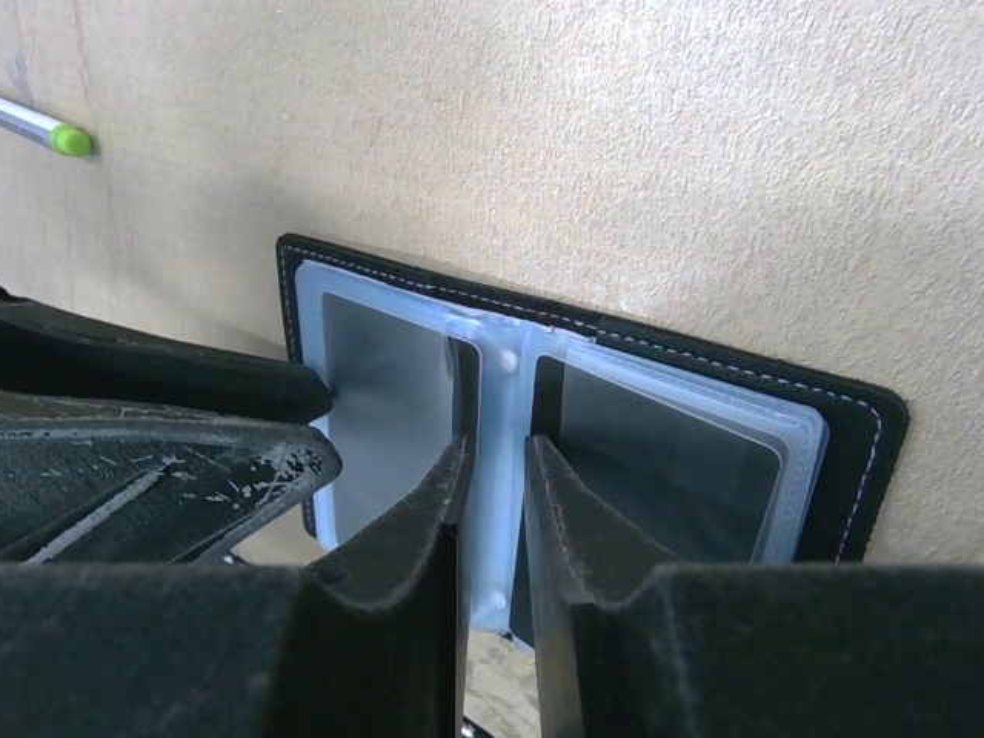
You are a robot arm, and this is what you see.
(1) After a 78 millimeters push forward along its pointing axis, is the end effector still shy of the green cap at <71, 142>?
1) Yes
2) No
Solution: 1)
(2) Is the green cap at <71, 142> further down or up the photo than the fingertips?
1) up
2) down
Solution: 1)
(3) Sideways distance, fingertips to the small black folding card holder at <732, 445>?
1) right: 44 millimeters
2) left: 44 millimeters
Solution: 1)
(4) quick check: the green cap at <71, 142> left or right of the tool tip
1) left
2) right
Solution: 1)
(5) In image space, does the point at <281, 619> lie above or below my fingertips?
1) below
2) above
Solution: 1)
